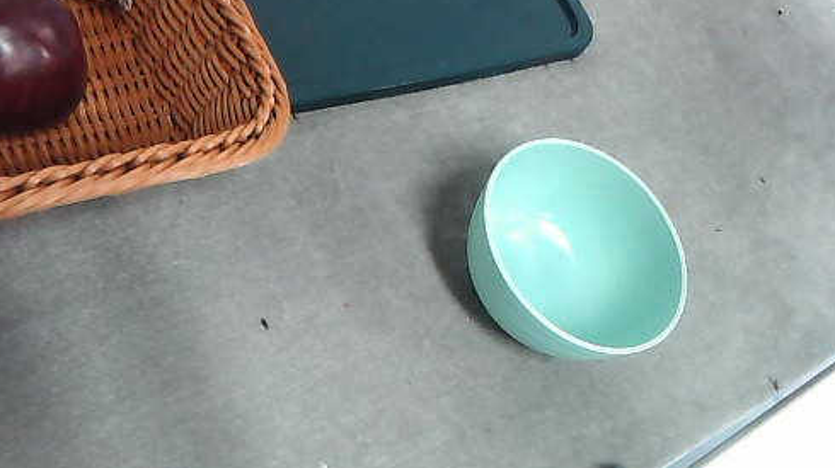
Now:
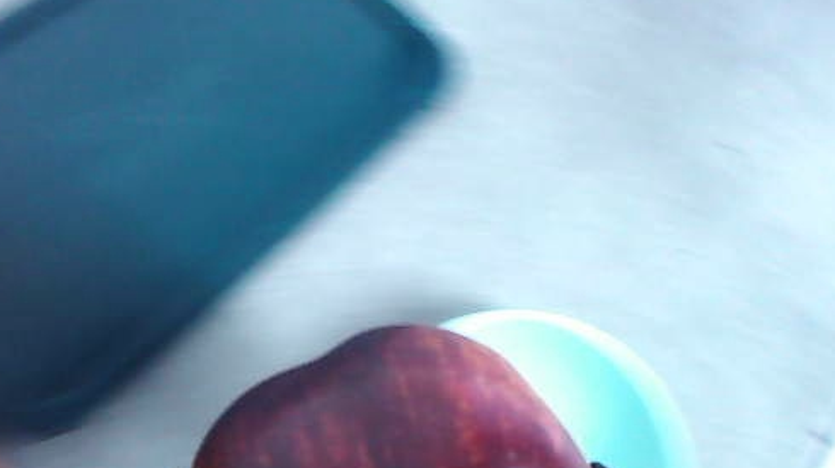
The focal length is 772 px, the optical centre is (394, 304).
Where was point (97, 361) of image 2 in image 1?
[313, 87]
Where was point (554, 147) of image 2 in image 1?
[643, 122]
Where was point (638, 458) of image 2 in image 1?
[653, 287]
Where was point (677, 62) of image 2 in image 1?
[742, 115]
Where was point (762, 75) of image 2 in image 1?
[799, 151]
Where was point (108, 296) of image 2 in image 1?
[331, 57]
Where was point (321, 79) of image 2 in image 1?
[504, 8]
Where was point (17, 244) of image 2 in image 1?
[286, 1]
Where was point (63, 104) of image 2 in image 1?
out of view
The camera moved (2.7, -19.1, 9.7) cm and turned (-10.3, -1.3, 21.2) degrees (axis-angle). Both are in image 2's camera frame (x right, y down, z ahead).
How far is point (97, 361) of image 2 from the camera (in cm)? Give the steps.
Match in image 1: (313, 87)
Lens distortion: small
Corrected for the turn = (313, 87) rotated by (10.3, 1.3, -21.2) degrees = (222, -23)
Disparity in y = -23 - 361 = -384 px
Pixels from centre = -23 - 304 = -327 px
Depth = (focal length × move down - pixels from centre × move ahead) / disparity = (772 × (-19.1) - (-327) × 9.7) / (-384) = (-14745.2 - (-3171.9)) / (-384) = -11573.3 / (-384) = 30.1 cm
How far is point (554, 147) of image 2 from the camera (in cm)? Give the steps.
Match in image 1: (643, 122)
Lens distortion: small
Corrected for the turn = (643, 122) rotated by (10.3, 1.3, -21.2) degrees = (565, -121)
Disparity in y = -121 - 147 = -268 px
Pixels from centre = -121 - 304 = -425 px
Depth = (focal length × move down - pixels from centre × move ahead) / disparity = (772 × (-19.1) - (-425) × 9.7) / (-268) = (-14745.2 - (-4122.5)) / (-268) = -10622.7 / (-268) = 39.6 cm
